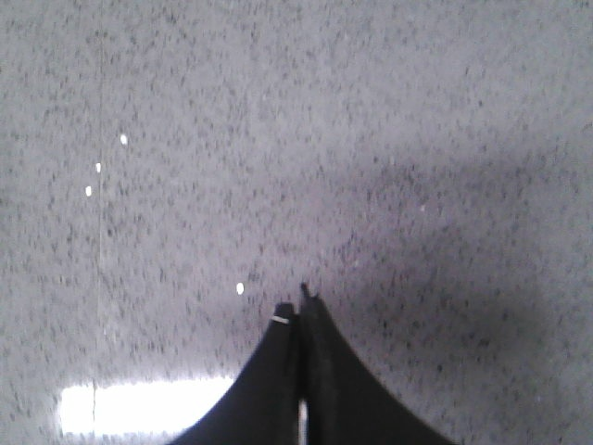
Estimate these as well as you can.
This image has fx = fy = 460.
Operator: How much farther from the viewer is the spot at pixel (222, 217) than the spot at pixel (257, 378)?
A. 597 millimetres
B. 319 millimetres
C. 170 millimetres
D. 1117 millimetres
Robot: C.
Operator: Checking: how far is the spot at pixel (50, 363) from my camera right now?
A. 1094 millimetres
B. 509 millimetres
C. 237 millimetres
Robot: C.
Operator: Please report the distance between the lens and the spot at pixel (309, 59).
A. 163 millimetres
B. 268 millimetres
Robot: B.
